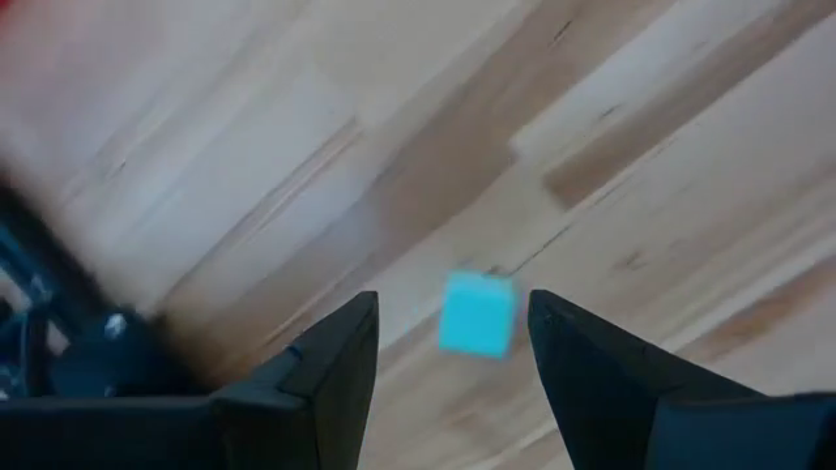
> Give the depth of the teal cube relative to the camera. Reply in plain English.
Its depth is about 18.3 cm.
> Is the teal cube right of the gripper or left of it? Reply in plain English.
Looks like right.
